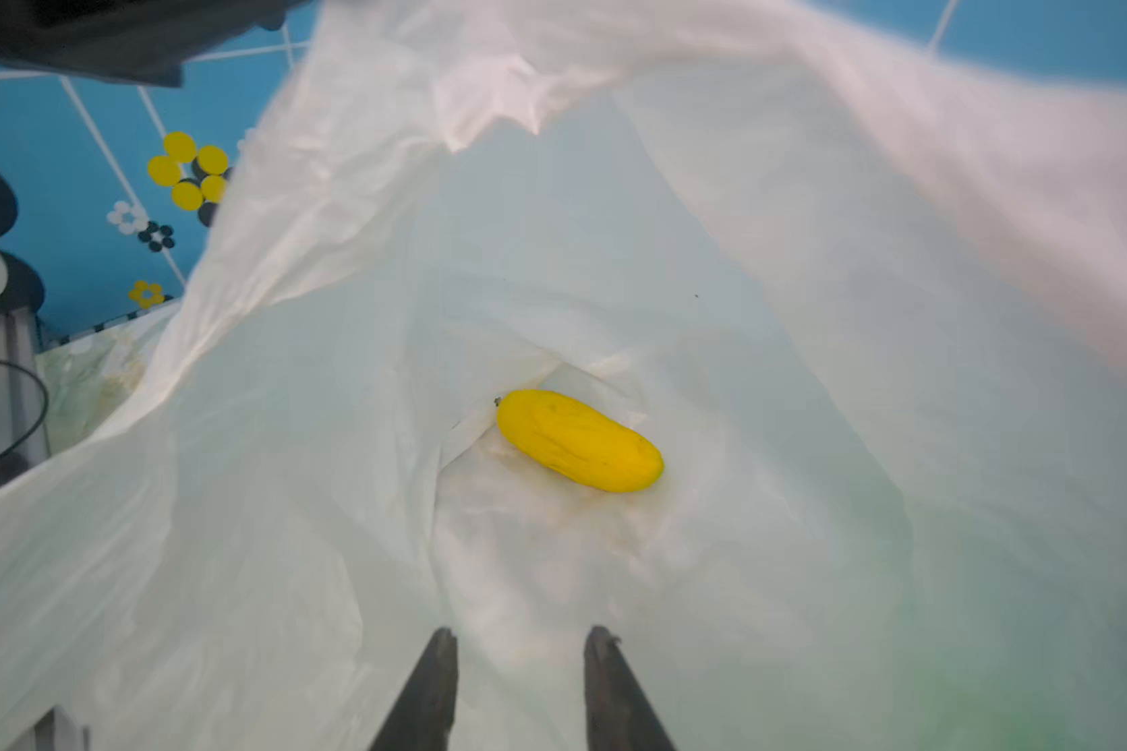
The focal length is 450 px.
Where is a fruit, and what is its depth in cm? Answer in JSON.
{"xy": [579, 440], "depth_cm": 30.2}
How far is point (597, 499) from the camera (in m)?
0.317
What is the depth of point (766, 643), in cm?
25.9
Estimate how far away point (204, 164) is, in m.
0.462
